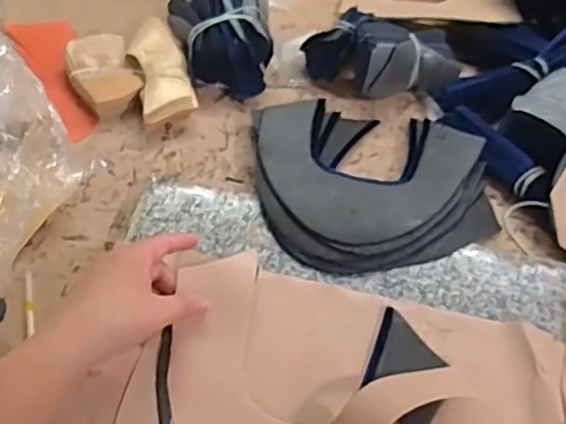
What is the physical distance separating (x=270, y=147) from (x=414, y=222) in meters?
0.158

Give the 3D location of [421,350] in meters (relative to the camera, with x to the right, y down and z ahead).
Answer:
(0.107, 0.109, 0.501)

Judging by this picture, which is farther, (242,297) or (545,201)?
(545,201)

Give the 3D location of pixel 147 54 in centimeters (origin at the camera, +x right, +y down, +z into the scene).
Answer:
(-15.0, -17.2, 67.8)

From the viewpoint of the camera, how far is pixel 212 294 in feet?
1.610

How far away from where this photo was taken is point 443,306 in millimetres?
532

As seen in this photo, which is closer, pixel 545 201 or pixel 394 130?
pixel 545 201

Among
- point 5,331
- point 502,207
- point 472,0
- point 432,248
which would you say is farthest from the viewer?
point 472,0

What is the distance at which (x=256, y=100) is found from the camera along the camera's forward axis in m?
0.696

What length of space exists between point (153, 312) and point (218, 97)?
32.3 centimetres

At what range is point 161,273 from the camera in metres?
0.479

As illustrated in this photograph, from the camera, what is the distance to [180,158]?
0.636 meters

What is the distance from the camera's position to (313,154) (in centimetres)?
64.2

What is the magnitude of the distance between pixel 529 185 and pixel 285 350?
0.304 m

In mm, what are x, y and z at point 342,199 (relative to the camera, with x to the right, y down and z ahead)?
(51, -11, 570)

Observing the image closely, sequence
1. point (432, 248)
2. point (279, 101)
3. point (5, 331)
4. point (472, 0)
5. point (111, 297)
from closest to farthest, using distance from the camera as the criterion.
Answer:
1. point (111, 297)
2. point (5, 331)
3. point (432, 248)
4. point (279, 101)
5. point (472, 0)

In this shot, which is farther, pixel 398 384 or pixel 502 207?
pixel 502 207

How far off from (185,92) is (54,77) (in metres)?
0.163

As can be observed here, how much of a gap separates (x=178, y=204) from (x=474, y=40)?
0.413 m

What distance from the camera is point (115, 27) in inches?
30.33

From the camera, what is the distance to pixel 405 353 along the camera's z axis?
19.54 inches

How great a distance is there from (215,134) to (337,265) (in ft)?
0.697

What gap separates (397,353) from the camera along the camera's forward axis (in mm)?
495
